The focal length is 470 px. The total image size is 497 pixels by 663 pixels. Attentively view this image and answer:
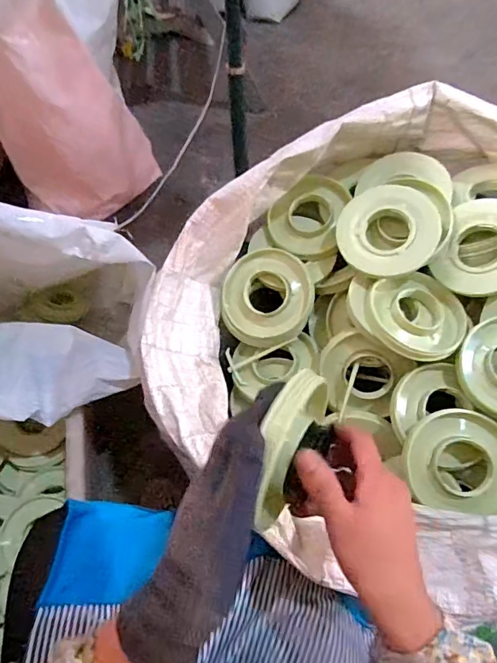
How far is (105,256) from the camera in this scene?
70.1 cm

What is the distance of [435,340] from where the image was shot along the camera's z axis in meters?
0.616

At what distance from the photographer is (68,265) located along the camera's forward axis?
1.073 m

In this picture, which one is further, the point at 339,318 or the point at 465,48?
the point at 465,48

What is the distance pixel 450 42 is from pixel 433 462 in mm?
2173

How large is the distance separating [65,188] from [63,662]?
1.175 m

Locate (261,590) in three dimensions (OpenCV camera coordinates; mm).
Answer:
(14, 269, 490)

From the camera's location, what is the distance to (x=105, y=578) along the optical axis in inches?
18.65

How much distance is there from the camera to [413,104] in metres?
0.653

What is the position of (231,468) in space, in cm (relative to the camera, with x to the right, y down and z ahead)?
(-1.1, 9.0, 30.8)

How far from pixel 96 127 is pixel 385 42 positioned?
157.0cm

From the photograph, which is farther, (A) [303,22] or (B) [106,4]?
(A) [303,22]

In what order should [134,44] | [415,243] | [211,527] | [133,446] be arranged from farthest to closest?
[134,44] → [133,446] → [415,243] → [211,527]

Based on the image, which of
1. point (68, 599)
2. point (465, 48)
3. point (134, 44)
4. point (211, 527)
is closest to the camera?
point (211, 527)

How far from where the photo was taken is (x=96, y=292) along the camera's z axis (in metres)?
1.175

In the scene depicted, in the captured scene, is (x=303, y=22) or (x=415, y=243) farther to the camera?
(x=303, y=22)

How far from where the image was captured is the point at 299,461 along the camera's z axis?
1.087 ft

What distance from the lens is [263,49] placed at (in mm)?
1912

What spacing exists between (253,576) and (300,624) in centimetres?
6.4

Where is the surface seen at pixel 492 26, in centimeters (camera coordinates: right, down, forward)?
(115.0, -143.6, 222.1)

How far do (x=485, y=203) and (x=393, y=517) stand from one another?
19.44 inches

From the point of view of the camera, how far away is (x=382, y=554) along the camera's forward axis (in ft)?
1.048

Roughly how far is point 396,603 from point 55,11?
3.538 ft
